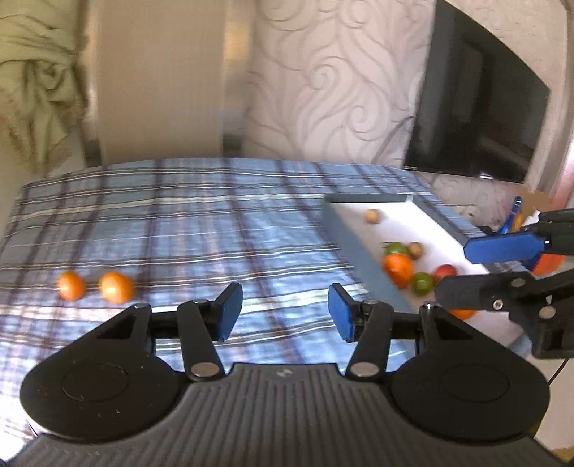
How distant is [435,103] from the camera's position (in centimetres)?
60.9

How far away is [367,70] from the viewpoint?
60.3cm

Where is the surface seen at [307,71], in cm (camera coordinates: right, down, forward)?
(5.2, -39.4, 57.4)

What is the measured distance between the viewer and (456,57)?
531mm

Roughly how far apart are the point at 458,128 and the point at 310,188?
1.930 ft

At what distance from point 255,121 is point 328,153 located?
22.4 centimetres

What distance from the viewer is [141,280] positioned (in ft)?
0.86

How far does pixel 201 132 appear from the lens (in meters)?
0.55

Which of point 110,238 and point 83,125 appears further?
point 83,125

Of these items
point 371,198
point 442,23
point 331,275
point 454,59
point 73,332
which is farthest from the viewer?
point 454,59

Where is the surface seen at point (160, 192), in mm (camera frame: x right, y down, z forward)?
(-210, -67, 410)

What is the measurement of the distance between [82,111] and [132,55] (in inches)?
6.30

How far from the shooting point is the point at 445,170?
0.77 m

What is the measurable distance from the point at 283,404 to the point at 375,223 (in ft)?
1.27

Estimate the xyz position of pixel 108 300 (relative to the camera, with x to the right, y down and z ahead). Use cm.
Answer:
(-18.6, 7.1, 23.0)

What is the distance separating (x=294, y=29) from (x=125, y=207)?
532 millimetres

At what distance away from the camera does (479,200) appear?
104.4cm

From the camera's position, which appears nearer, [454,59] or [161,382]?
[161,382]

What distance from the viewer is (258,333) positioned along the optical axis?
0.761 ft

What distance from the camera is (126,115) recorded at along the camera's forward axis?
47.5 cm

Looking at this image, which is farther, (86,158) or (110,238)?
(86,158)

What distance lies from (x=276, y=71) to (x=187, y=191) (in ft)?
1.21

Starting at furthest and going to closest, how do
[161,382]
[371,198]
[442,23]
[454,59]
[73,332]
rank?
[454,59], [442,23], [371,198], [73,332], [161,382]
